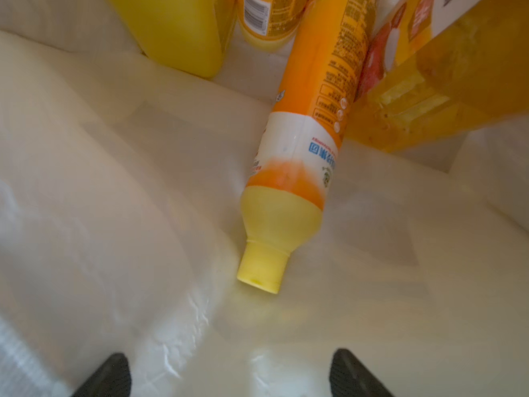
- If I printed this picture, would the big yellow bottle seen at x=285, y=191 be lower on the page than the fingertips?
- No.
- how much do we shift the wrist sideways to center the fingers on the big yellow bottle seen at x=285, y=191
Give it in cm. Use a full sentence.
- The arm's lateral step to align the jaws with the big yellow bottle seen at x=285, y=191 is 3.1 centimeters to the right.
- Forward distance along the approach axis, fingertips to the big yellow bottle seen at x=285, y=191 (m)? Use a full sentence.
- Moving straight along its axis, the tool tip reaches the level of the big yellow bottle seen at x=285, y=191 after 0.081 meters.
